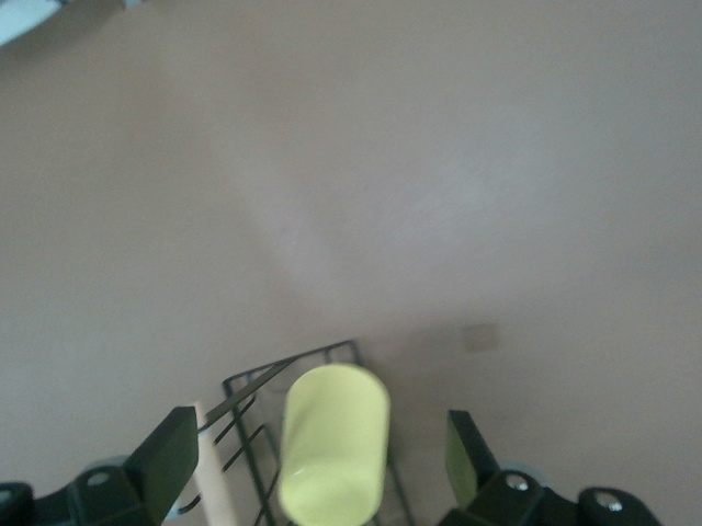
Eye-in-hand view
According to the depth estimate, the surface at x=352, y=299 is 15.1 in from the camera.
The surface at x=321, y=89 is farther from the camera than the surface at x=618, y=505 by 11.6 in.
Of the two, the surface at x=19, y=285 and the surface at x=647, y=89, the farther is the surface at x=19, y=285.
